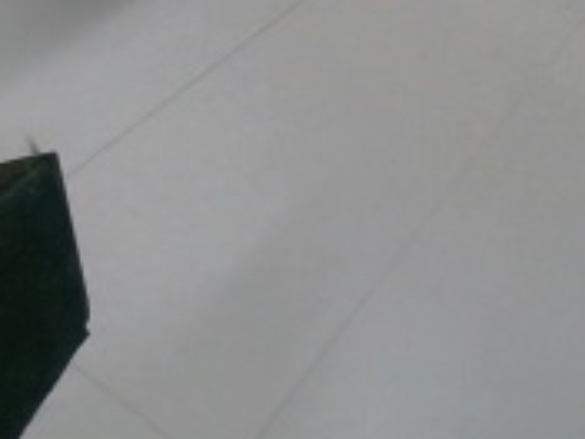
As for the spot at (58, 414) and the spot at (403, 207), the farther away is the spot at (403, 207).
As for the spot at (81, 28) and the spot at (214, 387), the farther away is the spot at (81, 28).
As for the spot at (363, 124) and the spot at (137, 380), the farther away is the spot at (363, 124).
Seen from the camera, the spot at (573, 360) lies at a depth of 21.9cm.
